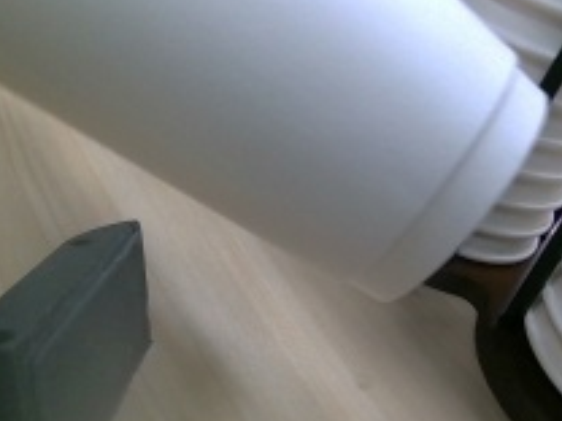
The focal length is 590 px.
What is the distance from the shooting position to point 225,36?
9.5 cm

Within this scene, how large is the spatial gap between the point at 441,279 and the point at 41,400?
0.187 metres

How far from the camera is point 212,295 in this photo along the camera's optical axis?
201 millimetres

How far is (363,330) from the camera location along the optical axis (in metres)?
0.206

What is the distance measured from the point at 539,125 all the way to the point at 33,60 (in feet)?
0.295

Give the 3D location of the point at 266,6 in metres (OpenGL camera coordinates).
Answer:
(-0.002, 0.032, -0.094)

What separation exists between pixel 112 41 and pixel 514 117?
0.229ft

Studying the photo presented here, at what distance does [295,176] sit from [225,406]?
92 mm

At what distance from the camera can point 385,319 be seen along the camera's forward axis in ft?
0.700

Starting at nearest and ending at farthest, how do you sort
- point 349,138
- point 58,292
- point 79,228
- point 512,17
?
point 58,292, point 349,138, point 512,17, point 79,228

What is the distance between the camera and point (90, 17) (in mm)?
95

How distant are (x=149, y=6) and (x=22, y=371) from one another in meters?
0.057

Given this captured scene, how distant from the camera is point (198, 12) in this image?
94 mm

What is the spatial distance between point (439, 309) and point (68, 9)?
6.92 inches

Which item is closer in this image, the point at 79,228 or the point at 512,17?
the point at 512,17

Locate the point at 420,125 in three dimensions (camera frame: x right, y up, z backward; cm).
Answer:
(2.4, 1.4, -9.8)

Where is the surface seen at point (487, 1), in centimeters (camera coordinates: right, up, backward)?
(6.9, 7.0, -19.2)

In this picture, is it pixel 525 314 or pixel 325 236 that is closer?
pixel 325 236

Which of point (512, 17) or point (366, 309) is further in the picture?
point (366, 309)

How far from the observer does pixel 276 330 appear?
196 millimetres

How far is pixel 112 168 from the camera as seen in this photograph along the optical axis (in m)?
0.245

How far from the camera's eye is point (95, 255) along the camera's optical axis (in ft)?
0.290

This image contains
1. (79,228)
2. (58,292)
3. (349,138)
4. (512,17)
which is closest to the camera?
(58,292)
